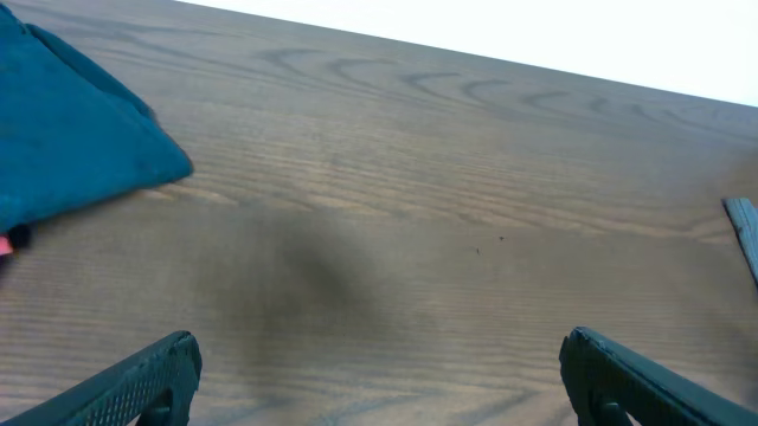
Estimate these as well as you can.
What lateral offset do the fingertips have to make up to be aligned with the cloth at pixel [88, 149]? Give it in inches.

9.7 inches to the left.

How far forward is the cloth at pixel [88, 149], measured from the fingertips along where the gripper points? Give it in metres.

Roughly 0.238 metres.

